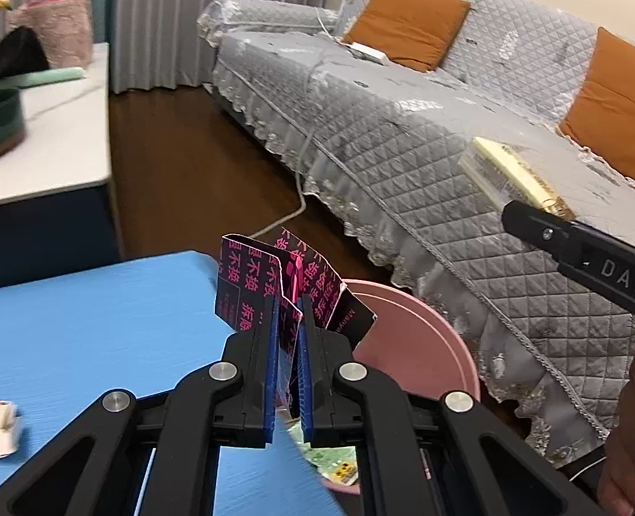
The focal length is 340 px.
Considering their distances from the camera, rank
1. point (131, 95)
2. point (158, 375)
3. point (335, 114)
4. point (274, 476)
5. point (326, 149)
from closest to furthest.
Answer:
point (274, 476), point (158, 375), point (335, 114), point (326, 149), point (131, 95)

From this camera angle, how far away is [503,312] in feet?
1.693

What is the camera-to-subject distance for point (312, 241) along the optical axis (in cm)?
90.1

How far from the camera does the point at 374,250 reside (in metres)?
0.753

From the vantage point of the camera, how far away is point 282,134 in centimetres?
98.9

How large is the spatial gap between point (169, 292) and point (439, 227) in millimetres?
476

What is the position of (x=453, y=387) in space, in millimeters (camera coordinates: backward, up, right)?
(-347, -148, 153)

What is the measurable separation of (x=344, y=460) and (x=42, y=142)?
0.542m

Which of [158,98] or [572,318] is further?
[158,98]

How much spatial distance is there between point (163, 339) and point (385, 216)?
549 mm

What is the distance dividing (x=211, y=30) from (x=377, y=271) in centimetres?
130.6

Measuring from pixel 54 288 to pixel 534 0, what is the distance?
1.530 m

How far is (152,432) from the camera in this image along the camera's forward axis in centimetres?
6.5

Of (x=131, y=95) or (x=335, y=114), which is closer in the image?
(x=335, y=114)

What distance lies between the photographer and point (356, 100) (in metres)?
0.692

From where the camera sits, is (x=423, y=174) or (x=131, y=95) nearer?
(x=423, y=174)

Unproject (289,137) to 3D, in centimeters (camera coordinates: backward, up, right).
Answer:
(-95.9, 35.1, -7.8)

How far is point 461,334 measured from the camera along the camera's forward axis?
1.998ft

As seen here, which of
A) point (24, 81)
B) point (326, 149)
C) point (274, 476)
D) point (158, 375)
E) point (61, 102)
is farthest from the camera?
point (326, 149)

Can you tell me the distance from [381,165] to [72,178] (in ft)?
1.895

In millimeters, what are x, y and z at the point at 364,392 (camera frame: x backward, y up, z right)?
(-76, -32, 11)

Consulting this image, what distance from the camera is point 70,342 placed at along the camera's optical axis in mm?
227

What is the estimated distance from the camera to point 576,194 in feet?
1.370
